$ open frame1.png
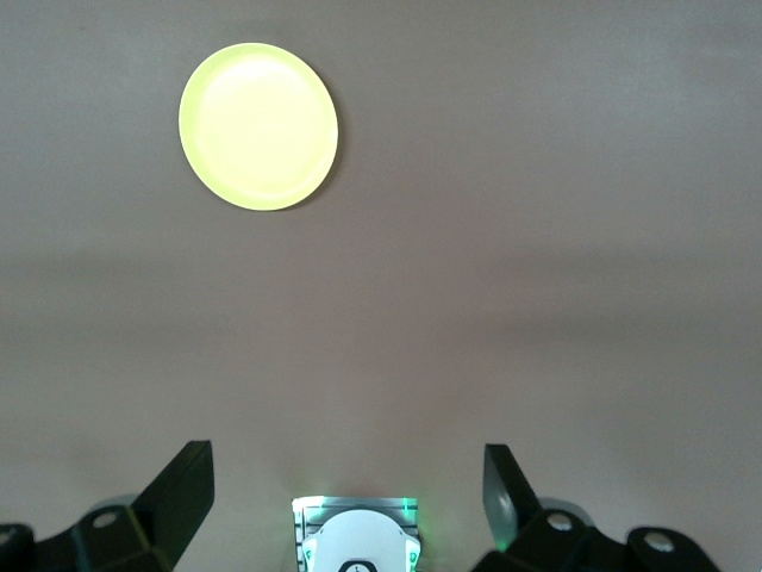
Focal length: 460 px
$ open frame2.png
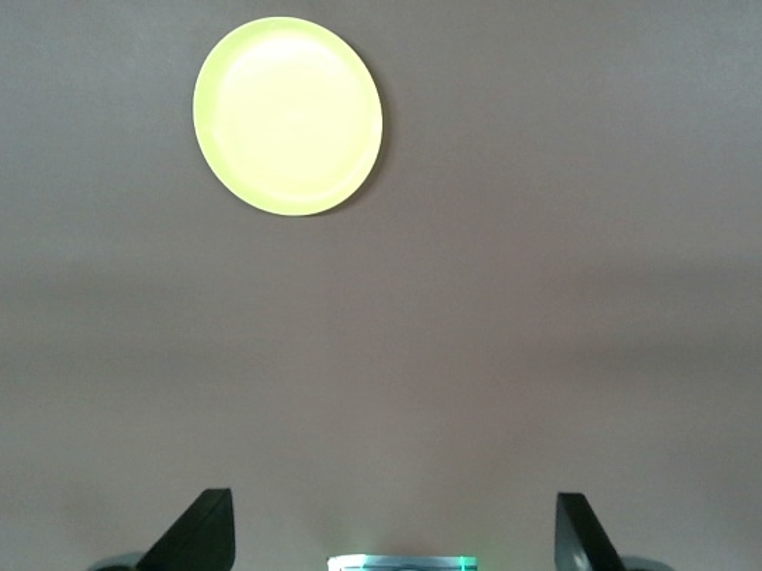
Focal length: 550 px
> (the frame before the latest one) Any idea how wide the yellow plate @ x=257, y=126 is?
18.7 centimetres
